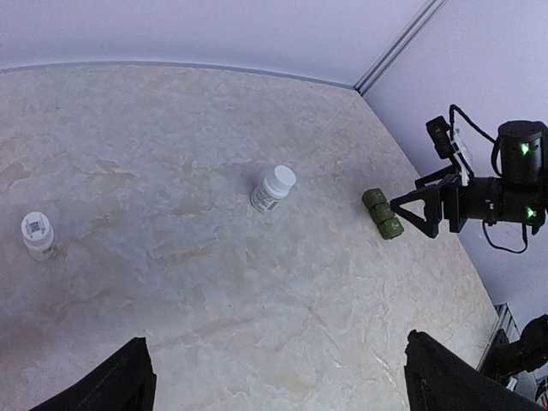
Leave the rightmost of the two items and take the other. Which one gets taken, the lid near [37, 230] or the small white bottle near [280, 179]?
The lid.
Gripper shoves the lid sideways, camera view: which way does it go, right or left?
Left.
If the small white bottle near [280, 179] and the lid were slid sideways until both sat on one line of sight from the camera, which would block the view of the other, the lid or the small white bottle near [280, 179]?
The lid.
